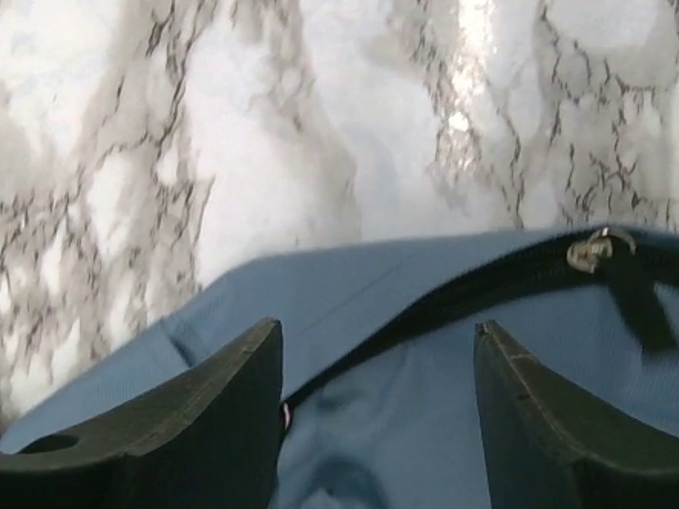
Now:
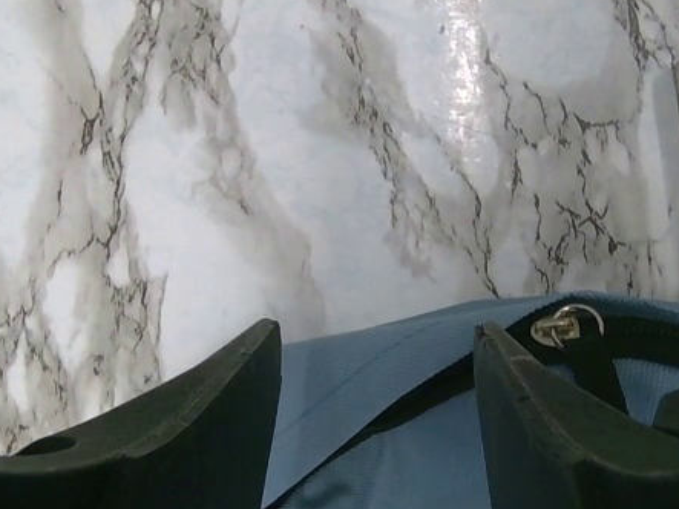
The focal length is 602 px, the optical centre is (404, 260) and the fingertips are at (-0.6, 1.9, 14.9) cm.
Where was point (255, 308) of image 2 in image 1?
[294, 220]
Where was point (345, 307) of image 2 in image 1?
[381, 228]
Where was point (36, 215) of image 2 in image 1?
[93, 107]
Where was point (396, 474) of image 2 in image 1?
[411, 385]
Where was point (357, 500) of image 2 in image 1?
[372, 406]
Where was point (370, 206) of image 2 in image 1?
[417, 137]
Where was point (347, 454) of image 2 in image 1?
[368, 362]
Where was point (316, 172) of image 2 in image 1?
[370, 99]
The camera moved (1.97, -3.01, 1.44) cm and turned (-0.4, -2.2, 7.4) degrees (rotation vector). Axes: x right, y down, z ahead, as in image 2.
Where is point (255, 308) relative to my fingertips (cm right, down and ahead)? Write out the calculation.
In image 1: (294, 220)
Lens distortion: small
Without the rotation = (294, 220) rotated by (0.4, 2.2, -7.4) degrees = (313, 229)
Parallax in y = 229 - 308 = -79 px
Pixels from centre = 229 - 260 = -31 px
Depth = (focal length * move down - pixels from centre * move ahead) / parallax = (602 * (-3.01) - (-31) * 1.44) / (-79) = (-1812.02 - (-44.64)) / (-79) = -1767.38 / (-79) = 22.4 cm
Right of the camera = (x - centre x) * depth / focal length = (255 - 404) * 22.4 / 602 = -5.5 cm
Down from the camera = (y - centre y) * depth / focal length = (308 - 260) * 22.4 / 602 = 1.8 cm
Offset = (right, down, depth) - fingertips = (-5.5, 1.8, 22.4) - (-0.6, 1.9, 14.9) = (-4.9, -0.1, 7.5) cm
Between the fingers? no
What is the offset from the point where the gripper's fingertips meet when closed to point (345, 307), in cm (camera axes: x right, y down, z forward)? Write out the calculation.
In image 1: (381, 228)
Lens distortion: small
Without the rotation = (381, 228) rotated by (0.4, 2.2, -7.4) degrees = (400, 226)
Parallax in y = 226 - 307 = -81 px
Pixels from centre = 226 - 260 = -34 px
Depth = (focal length * move down - pixels from centre * move ahead) / parallax = (602 * (-3.01) - (-34) * 1.44) / (-81) = (-1812.02 - (-48.96)) / (-81) = -1763.06 / (-81) = 21.8 cm
Right of the camera = (x - centre x) * depth / focal length = (345 - 404) * 21.8 / 602 = -2.1 cm
Down from the camera = (y - centre y) * depth / focal length = (307 - 260) * 21.8 / 602 = 1.7 cm
Offset = (right, down, depth) - fingertips = (-2.1, 1.7, 21.8) - (-0.6, 1.9, 14.9) = (-1.5, -0.2, 6.9) cm
Between the fingers? no
